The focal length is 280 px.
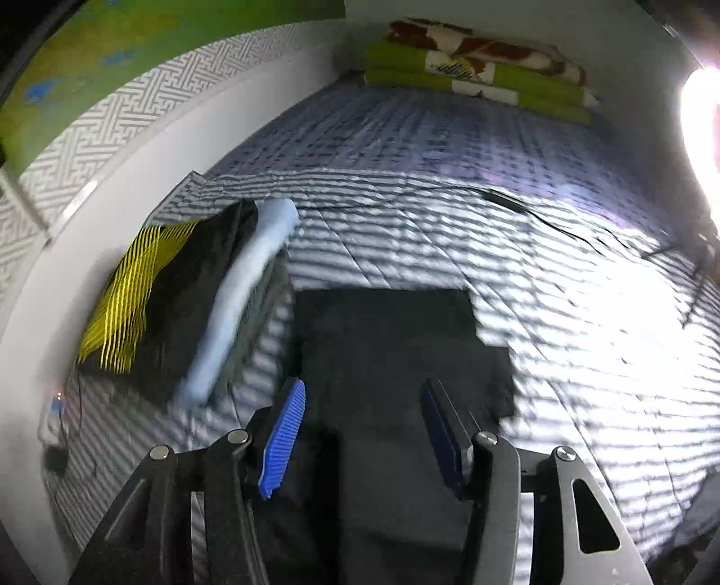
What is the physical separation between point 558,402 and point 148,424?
0.462 meters

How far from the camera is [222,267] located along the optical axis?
10.81 inches

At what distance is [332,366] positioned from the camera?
26.6 cm

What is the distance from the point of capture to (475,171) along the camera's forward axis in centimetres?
43.6

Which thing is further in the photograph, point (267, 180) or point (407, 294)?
point (267, 180)

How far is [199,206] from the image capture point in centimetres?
50.4

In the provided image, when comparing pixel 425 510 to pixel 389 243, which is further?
pixel 389 243

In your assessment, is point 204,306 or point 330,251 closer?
point 204,306

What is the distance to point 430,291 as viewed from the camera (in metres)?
0.304

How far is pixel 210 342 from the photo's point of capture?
0.243 m

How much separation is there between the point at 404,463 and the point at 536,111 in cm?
111.0

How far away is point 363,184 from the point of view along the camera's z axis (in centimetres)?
44.4

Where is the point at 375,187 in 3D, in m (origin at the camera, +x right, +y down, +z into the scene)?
(0.028, -0.193, 0.433)

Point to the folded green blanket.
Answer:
(477, 77)

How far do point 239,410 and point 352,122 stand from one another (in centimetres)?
72.1

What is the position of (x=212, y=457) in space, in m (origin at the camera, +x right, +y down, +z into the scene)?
(-0.042, 0.043, 0.062)

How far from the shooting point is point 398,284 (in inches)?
12.59

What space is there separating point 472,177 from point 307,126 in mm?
512
